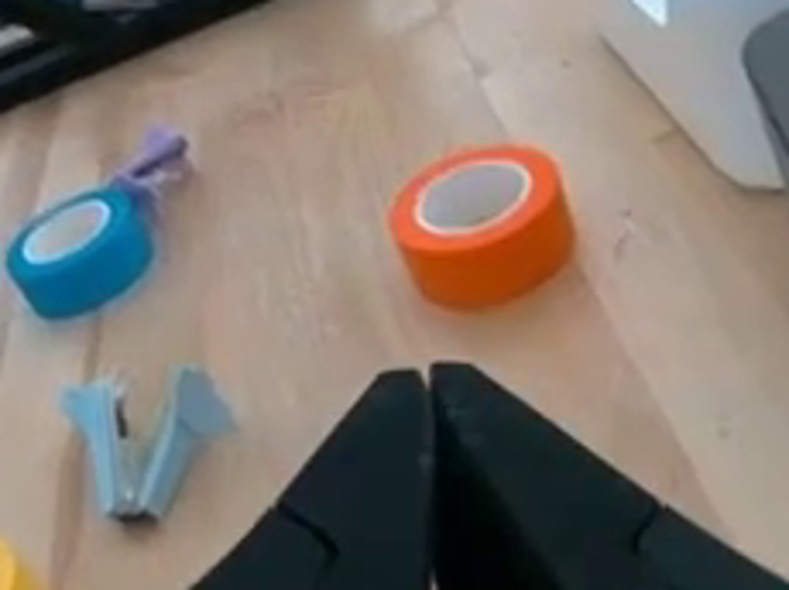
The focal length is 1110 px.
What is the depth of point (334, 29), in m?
0.631
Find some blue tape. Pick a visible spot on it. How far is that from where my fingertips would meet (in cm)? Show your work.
Where the fingertips would meet: at (419, 407), depth ≈ 10.9 cm
Blue tape: at (84, 248), depth ≈ 47.7 cm
Ahead = object depth - fingertip depth = 47.7 - 10.9 = 36.8 cm
Right of the fingertips ≈ -10.9 cm
Down from the fingertips ≈ -0.6 cm
Total distance = sqrt(ahead^2 + right^2 + down^2) = sqrt(36.8^2 + (-10.9)^2 + (-0.6)^2) = 38.4 cm
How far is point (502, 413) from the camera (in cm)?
9.2
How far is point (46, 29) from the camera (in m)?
0.710
